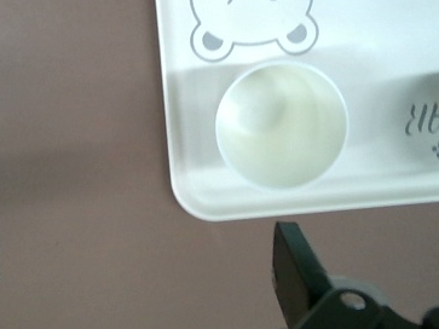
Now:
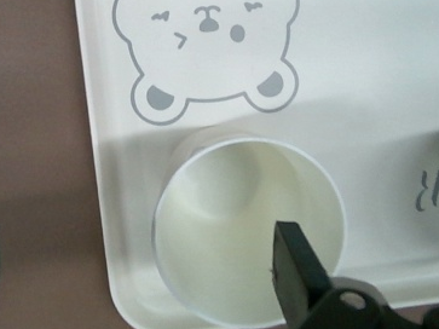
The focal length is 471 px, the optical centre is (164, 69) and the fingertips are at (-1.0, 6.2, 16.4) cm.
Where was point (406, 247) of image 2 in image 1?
[396, 162]
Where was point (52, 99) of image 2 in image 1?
[131, 41]
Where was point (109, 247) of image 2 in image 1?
[171, 152]
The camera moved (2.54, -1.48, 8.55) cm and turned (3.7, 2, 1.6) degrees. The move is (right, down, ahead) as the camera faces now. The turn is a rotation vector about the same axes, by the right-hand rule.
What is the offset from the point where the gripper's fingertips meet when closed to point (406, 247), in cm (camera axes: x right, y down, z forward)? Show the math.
Same point in image 1: (396, 162)
Lens distortion: small
Without the rotation = (396, 162) rotated by (-3.7, -2, -1.6) degrees = (382, 186)
Parallax in y = 186 - 247 = -61 px
Pixels from centre = 186 - 69 = 117 px
Depth = (focal length * move down - pixels from centre * move ahead) / parallax = (471 * (-1.48) - 117 * 8.55) / (-61) = (-697.08 - 1000.35) / (-61) = -1697.43 / (-61) = 27.8 cm
Right of the camera ≈ 14.4 cm
Down from the camera ≈ 10.7 cm
From the fingertips = (right, down, depth) - fingertips = (14.4, 10.7, 27.8) - (-1.0, 6.2, 16.4) = (15.4, 4.5, 11.4) cm
If I closed now, would that point be between the fingertips? no
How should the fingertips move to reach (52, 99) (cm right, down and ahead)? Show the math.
Same point in image 1: (131, 41)
Lens distortion: small
Without the rotation = (131, 41) rotated by (-3.7, -2, -1.6) degrees = (114, 73)
Parallax in x = 114 - 52 = 62 px
Pixels from centre = 114 - 164 = -50 px
Depth = (focal length * move right - pixels from centre * move ahead) / parallax = (471 * 2.54 - (-50) * 8.55) / 62 = (1196.34 - (-427.5)) / 62 = 1623.84 / 62 = 26.2 cm
Right of the camera = (x - centre x) * depth / focal length = (52 - 164) * 26.2 / 471 = -6.2 cm
Down from the camera = (y - centre y) * depth / focal length = (99 - 69) * 26.2 / 471 = 1.7 cm
From the fingertips = (right, down, depth) - fingertips = (-6.2, 1.7, 26.2) - (-1.0, 6.2, 16.4) = (-5.2, -4.5, 9.8) cm
If I closed now, would that point be between the fingertips? no
